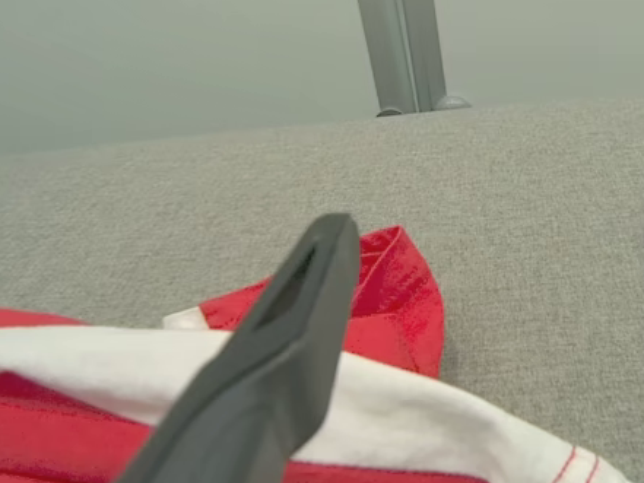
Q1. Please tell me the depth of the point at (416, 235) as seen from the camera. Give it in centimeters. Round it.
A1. 32 cm

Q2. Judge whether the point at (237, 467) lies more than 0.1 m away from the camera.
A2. no

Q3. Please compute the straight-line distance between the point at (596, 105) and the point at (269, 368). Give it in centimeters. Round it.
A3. 38 cm

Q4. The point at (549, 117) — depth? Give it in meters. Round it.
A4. 0.40 m

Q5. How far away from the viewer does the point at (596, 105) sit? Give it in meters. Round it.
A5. 0.41 m

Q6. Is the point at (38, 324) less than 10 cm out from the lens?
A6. no

